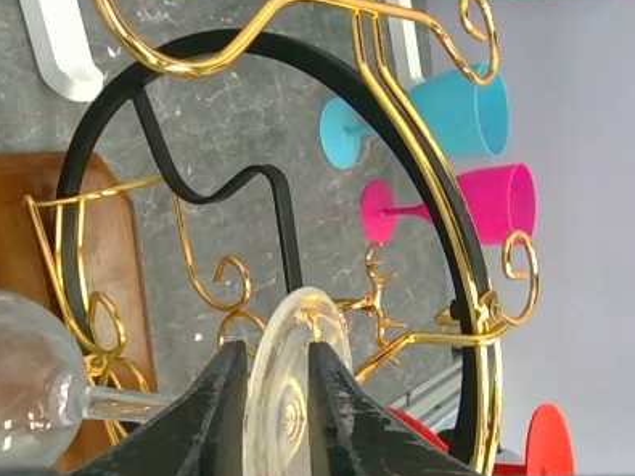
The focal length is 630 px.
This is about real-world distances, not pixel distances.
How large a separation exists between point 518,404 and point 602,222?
0.281 m

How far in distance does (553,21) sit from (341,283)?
0.425 m

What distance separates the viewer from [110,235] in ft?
1.363

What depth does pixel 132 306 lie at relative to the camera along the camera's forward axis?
0.429 meters

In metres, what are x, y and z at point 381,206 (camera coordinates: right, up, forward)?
(0.073, 0.035, 0.726)

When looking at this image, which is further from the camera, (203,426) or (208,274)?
(208,274)

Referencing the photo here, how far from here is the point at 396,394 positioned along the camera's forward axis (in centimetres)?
75.4

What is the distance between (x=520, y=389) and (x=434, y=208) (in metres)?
0.732

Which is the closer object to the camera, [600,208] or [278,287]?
[278,287]

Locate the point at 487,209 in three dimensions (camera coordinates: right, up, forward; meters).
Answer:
(0.163, 0.027, 0.615)

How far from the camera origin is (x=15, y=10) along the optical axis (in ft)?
1.258

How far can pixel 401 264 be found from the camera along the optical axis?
772 millimetres

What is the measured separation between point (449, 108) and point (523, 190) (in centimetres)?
14.7

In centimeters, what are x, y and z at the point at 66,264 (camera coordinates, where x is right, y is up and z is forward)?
(-15.3, -1.6, 37.4)

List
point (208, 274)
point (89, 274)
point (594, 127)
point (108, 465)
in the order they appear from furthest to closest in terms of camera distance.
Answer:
point (594, 127) → point (208, 274) → point (89, 274) → point (108, 465)

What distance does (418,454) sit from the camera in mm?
80

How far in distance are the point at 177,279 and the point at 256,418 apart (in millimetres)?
356

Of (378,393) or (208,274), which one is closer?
(208,274)

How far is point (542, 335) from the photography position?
853 millimetres

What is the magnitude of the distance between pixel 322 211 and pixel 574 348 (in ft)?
1.369

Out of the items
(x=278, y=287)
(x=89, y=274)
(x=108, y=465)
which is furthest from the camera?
(x=278, y=287)

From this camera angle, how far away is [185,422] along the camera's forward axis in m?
0.091

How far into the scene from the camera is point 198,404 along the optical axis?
0.323 feet
